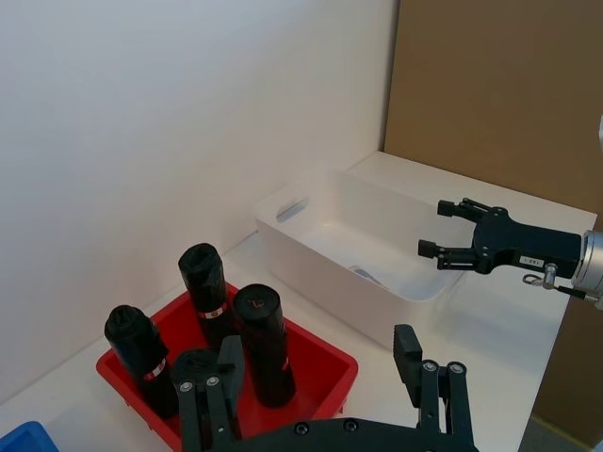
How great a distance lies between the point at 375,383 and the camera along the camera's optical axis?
45.2 centimetres

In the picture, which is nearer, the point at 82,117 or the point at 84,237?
the point at 82,117

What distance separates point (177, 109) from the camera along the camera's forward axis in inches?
19.28

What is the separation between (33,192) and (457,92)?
789 millimetres

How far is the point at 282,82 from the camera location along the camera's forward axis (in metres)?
0.626

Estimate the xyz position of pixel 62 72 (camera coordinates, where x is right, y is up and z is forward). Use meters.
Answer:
(-0.244, 0.151, 0.373)

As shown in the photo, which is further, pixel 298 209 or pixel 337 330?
pixel 298 209

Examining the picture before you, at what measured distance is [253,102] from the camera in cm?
59.1

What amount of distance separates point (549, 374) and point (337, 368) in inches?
34.18

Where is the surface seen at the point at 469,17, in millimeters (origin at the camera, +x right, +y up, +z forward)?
(331, 406, 732)

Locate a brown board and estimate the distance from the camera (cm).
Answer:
(499, 94), 75.2 cm

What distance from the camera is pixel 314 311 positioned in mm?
547

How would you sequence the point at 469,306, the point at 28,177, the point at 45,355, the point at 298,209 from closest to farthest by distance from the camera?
the point at 28,177 → the point at 45,355 → the point at 469,306 → the point at 298,209

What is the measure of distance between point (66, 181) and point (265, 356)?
29.3 cm

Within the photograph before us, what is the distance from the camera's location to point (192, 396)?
0.155m

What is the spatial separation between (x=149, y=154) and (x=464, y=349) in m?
0.484

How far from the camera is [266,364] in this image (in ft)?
1.218

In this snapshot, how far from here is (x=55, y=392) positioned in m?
0.455
